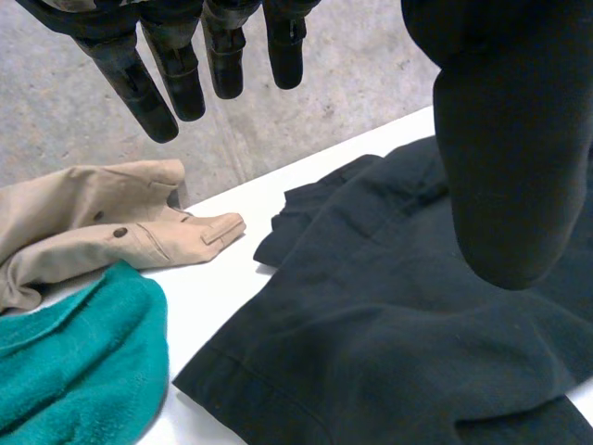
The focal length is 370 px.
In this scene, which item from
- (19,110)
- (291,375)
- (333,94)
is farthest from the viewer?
(333,94)

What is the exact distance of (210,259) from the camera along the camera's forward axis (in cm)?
40.2

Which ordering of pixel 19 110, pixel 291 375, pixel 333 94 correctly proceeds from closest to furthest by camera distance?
pixel 291 375
pixel 19 110
pixel 333 94

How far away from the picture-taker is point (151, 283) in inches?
14.51

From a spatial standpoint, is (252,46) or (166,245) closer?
(166,245)

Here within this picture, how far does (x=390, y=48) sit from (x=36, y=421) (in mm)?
798

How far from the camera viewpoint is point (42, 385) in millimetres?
241

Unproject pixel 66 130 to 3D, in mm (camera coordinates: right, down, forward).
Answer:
(-349, -144, 545)

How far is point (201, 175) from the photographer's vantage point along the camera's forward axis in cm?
64.7

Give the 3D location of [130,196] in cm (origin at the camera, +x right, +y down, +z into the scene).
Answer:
(-24.4, -4.3, 52.9)

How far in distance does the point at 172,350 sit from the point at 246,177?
17.54 inches

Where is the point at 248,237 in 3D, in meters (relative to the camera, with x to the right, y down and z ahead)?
(-0.057, 0.014, 0.429)

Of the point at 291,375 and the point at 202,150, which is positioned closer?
the point at 291,375

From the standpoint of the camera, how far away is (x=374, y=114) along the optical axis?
775 mm

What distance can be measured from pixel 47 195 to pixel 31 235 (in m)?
0.052

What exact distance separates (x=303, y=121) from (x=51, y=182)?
1.430 ft

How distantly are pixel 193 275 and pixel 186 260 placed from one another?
28mm

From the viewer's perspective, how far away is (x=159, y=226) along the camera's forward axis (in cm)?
42.1

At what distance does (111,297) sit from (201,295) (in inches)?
3.48

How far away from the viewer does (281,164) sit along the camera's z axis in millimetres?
710

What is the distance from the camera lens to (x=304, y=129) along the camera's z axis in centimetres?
71.2

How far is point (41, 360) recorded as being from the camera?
27.2 centimetres

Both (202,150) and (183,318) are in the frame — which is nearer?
(183,318)
